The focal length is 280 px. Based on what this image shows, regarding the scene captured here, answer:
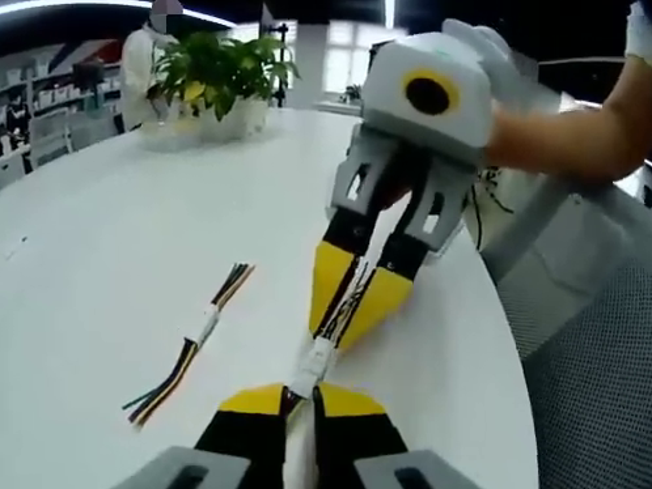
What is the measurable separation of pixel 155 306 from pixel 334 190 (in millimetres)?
158

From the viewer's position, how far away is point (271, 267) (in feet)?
0.791

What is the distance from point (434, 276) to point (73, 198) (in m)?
0.563

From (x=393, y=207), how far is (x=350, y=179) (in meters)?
0.248

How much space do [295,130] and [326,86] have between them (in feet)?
15.204

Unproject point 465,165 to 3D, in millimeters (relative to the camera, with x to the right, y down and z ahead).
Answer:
(88, -50, 153)

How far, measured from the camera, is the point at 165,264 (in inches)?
8.79

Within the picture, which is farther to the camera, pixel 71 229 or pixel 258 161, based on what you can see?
pixel 258 161

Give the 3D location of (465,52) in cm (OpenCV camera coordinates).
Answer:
(7.6, -10.3, 10.7)

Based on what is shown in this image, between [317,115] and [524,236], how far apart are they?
4.417 feet

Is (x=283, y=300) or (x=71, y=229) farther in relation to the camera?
(x=71, y=229)

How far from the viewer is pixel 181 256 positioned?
23.6 cm

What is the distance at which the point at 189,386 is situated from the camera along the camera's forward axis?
0.133 meters

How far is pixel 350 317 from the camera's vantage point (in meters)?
0.138

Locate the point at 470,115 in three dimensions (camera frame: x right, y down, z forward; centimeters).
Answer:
(7.5, -6.7, 11.7)

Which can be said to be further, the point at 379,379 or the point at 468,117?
the point at 379,379

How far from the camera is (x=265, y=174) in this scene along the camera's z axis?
0.453 m

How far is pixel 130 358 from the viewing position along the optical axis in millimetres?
136

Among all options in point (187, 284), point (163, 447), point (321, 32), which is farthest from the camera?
point (321, 32)

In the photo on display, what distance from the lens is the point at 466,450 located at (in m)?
0.113

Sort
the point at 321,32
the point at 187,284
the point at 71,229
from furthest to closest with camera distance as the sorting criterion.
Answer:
the point at 321,32, the point at 71,229, the point at 187,284

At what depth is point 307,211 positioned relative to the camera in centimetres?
34.5

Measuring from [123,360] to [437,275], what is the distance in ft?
0.921
